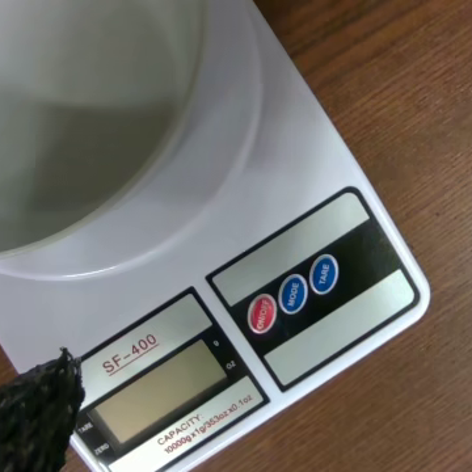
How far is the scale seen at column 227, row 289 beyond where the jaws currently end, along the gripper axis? 3 inches
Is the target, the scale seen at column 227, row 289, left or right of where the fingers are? left
